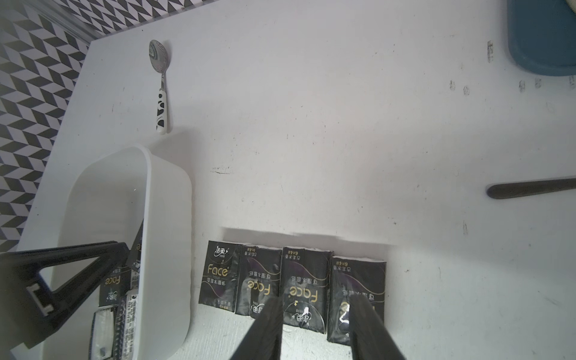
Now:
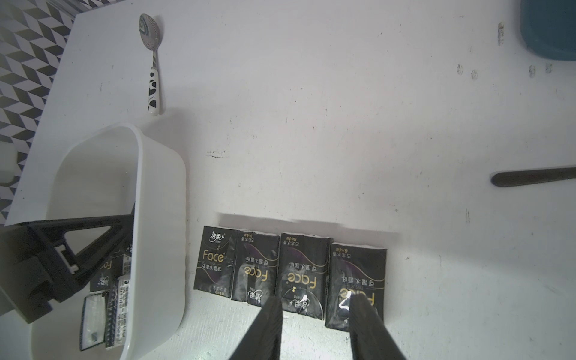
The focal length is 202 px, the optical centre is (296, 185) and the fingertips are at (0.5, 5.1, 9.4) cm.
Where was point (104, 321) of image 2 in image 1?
[112, 336]
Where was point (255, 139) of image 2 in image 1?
[257, 155]
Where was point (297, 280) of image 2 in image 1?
[299, 294]
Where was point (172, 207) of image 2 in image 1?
[179, 222]
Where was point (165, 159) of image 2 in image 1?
[172, 177]
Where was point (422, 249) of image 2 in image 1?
[421, 261]
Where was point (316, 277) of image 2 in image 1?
[317, 291]
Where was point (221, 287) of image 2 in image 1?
[225, 301]
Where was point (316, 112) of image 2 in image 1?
[315, 128]
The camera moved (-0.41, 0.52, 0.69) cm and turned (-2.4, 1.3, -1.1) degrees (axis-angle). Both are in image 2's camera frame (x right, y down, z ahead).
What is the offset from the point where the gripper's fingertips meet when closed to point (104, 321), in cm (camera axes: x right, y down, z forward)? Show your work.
Match in image 1: (112, 336)
Lens distortion: small
Corrected for the turn = (112, 336) rotated by (2.4, -1.3, 1.1) degrees = (106, 323)
Shift in x = 106 - 104 = 2 px, too small to triangulate
Depth: about 21.6 cm
Right of the camera: about -20.6 cm
Down from the camera: about 13.6 cm
Offset = (right, down, depth) - fingertips = (-20.6, 13.6, 21.6) - (0.5, 5.1, 9.4) = (-21.1, 8.5, 12.2) cm
Between the fingers? no
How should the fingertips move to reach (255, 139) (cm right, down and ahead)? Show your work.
Match in image 1: (257, 155)
Lens distortion: small
Corrected for the turn = (257, 155) rotated by (2.4, -1.3, 1.1) degrees = (253, 145)
Shift in y = 145 - 139 = 6 px, too small to triangulate
Depth: about 23.7 cm
Right of the camera: about -4.8 cm
Down from the camera: about -5.0 cm
Offset = (right, down, depth) - fingertips = (-4.8, -5.0, 23.7) - (0.5, 5.1, 9.4) = (-5.3, -10.1, 14.3) cm
Between the fingers? no
